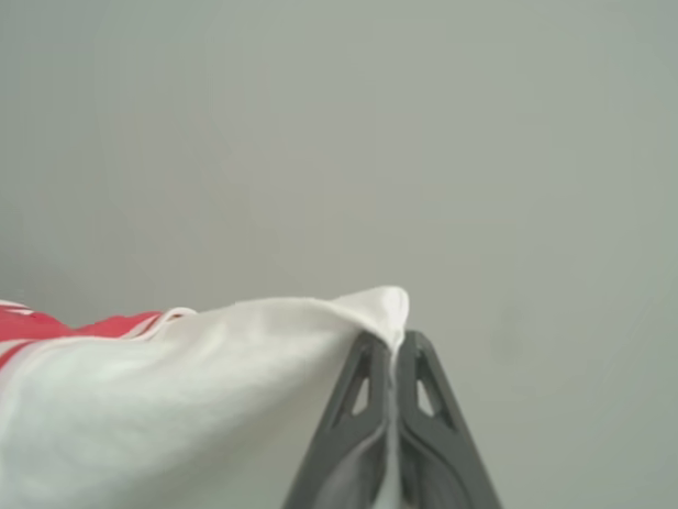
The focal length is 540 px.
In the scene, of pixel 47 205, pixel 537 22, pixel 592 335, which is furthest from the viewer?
pixel 47 205

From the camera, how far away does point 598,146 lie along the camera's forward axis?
35.3 cm

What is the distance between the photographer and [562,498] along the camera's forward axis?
40.5cm

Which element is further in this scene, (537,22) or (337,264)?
(337,264)

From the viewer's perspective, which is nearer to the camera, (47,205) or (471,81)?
(471,81)

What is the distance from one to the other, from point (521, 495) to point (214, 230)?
0.316m

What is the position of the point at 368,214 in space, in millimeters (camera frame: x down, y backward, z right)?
(-27, -386, 21)

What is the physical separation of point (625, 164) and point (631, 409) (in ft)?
0.593

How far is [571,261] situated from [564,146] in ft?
0.258

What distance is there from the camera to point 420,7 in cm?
35.2

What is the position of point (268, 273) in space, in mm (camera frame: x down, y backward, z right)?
(15, -406, -52)

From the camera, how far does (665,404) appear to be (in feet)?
1.240

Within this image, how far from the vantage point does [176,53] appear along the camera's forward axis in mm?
384

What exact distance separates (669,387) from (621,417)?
0.041m

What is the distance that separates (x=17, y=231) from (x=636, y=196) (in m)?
0.458

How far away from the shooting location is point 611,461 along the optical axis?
0.391 m

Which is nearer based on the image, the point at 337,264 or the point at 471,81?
the point at 471,81

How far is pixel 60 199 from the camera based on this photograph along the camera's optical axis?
422mm

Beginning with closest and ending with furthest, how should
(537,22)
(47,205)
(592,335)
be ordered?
(537,22) → (592,335) → (47,205)

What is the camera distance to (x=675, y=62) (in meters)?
0.333

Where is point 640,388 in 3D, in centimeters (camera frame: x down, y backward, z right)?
(9.9, -37.9, 22.3)

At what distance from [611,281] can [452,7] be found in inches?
8.41

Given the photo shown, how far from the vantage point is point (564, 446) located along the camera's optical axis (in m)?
0.395
